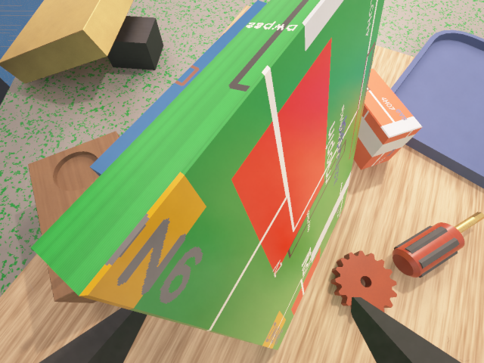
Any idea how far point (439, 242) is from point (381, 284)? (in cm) 5.4 cm
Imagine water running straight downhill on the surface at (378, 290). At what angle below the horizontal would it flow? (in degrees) 0 degrees
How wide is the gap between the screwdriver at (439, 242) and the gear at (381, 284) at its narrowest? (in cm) 0.9 cm
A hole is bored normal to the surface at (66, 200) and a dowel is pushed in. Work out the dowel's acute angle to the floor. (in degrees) 90 degrees
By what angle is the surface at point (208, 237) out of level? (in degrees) 74 degrees
